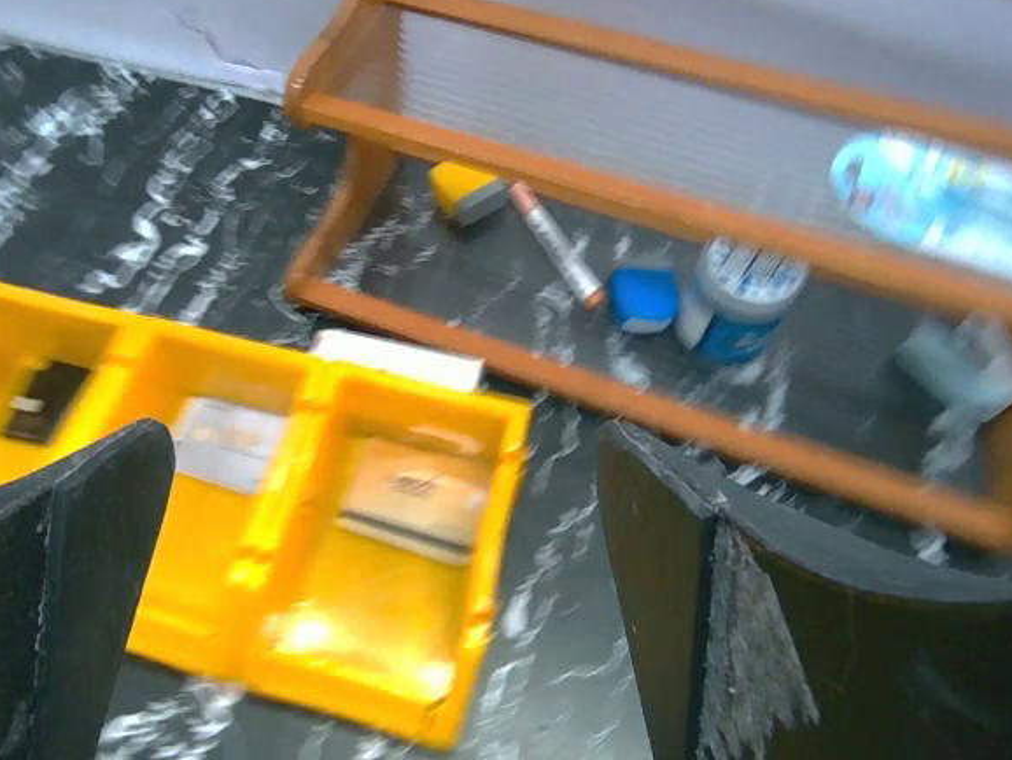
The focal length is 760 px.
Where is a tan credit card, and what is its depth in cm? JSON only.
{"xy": [419, 489], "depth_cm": 47.5}
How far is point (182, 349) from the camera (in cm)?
46.9
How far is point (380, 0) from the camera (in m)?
0.501
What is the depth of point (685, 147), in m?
0.434
